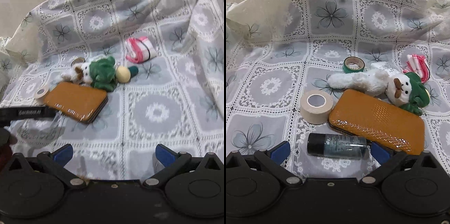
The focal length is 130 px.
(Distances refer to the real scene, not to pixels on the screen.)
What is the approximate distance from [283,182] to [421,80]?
1.119ft

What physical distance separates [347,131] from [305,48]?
0.869 ft

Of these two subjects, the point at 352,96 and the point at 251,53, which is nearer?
the point at 352,96

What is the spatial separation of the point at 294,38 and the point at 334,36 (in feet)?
0.364

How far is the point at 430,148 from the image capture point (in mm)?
170

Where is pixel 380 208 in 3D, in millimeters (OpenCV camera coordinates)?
(19, 40, 41)

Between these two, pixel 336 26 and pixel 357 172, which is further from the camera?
pixel 336 26

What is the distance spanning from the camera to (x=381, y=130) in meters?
0.166

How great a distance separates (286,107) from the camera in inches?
7.55

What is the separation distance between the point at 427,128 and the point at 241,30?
505 millimetres

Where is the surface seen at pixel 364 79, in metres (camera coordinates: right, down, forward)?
(0.043, -0.052, 0.201)

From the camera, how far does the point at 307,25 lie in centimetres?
26.5

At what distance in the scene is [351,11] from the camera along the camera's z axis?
233mm

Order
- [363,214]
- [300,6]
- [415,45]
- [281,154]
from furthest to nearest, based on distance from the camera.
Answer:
[415,45]
[300,6]
[281,154]
[363,214]

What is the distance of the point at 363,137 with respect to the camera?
0.148 meters

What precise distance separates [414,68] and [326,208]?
1.102 feet

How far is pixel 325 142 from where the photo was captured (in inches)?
5.50

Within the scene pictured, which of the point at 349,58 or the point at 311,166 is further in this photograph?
the point at 349,58

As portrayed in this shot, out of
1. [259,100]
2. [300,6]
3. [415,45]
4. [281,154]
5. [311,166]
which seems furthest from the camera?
[415,45]

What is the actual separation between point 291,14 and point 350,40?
0.172m

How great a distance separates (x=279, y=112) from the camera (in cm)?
18.4

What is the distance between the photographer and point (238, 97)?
0.187 meters

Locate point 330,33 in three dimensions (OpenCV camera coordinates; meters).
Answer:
(-0.018, -0.200, 0.286)
